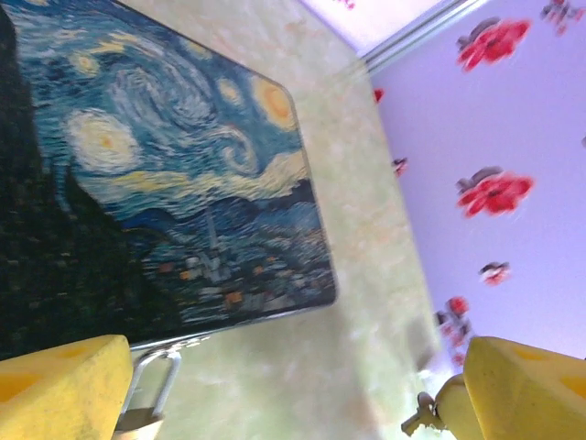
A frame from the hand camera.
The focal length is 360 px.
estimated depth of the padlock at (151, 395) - 22 centimetres.
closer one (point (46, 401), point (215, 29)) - Point (46, 401).
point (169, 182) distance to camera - 18 centimetres.
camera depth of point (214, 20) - 40 centimetres.
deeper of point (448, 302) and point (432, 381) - Point (448, 302).
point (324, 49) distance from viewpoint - 61 centimetres.
